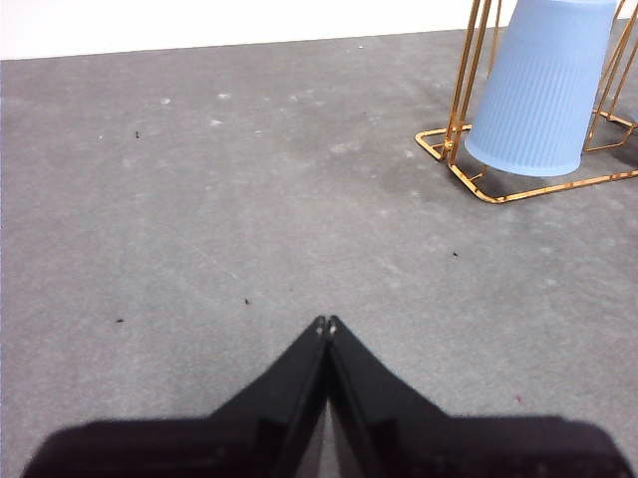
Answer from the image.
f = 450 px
- Work out how far the rack located at x=469, y=85 is from the camera's viewpoint. In centimeters, please.
- 36.8 cm
- How do pixel x=26, y=384 and pixel x=78, y=123 compare, which is closer to the camera?
- pixel x=26, y=384
- What's the camera depth reading for pixel x=498, y=303? In centimeters, please.
- 28.0 cm
- I want to know how far pixel x=331, y=268 is from the camera. In centimeters, please.
- 30.1 cm
